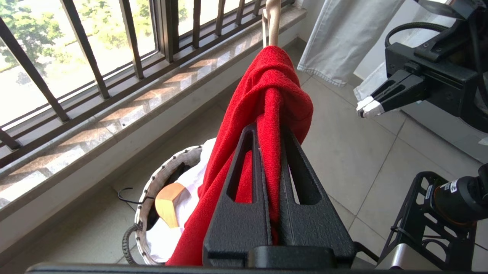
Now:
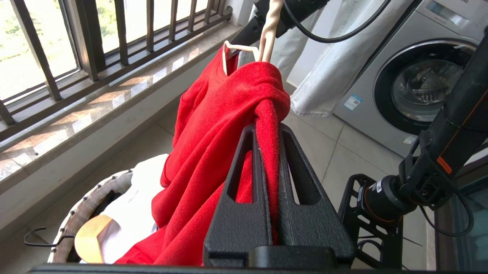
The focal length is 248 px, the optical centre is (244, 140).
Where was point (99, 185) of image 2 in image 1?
[174, 156]
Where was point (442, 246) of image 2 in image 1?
out of view
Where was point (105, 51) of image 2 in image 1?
[180, 33]
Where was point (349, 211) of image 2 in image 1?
[415, 208]
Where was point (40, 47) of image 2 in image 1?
[133, 28]
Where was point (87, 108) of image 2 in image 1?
[162, 87]
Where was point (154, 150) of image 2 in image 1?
[214, 129]
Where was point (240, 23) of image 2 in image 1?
[304, 7]
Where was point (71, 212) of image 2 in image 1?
[152, 177]
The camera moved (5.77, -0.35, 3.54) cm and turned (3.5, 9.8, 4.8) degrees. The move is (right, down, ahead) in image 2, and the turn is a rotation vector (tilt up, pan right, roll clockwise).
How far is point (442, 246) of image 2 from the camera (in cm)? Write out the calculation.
Same point in image 1: out of view, so can't triangulate
Depth by eye ≈ 121.6 cm
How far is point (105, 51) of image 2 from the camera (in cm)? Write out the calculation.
Same point in image 1: (180, 33)
Lens distortion: small
Corrected for the turn = (180, 33) rotated by (-3.5, -9.8, -4.8) degrees = (126, 52)
Shift in x = 126 − 105 = 21 px
Pixels from centre = 126 − 244 = -118 px
Depth = (focal length × move right − pixels from centre × move ahead) ÷ shift = (248 × 5.77 − (-118) × 3.54) ÷ 21 = (1430.96 − (-417.72)) ÷ 21 = 1848.68 ÷ 21 = 88.0 cm
